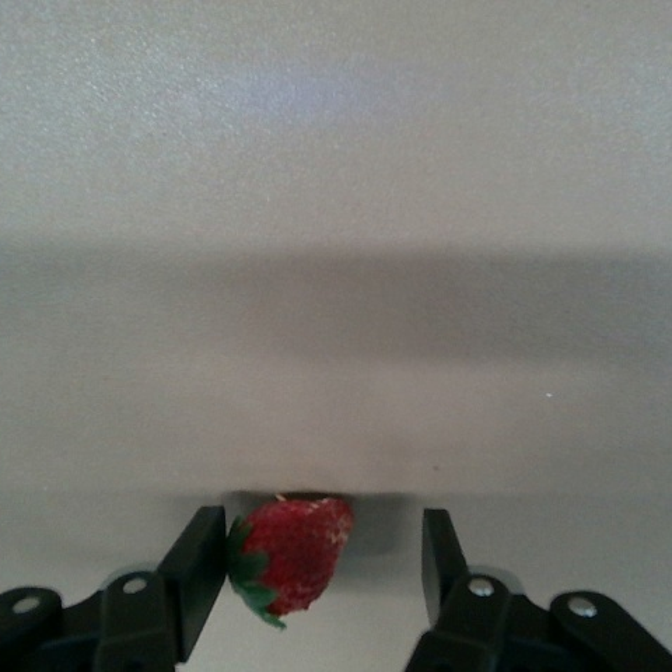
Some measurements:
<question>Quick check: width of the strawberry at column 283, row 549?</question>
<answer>~0.03 metres.</answer>
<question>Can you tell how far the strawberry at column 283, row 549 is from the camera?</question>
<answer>~0.14 metres.</answer>
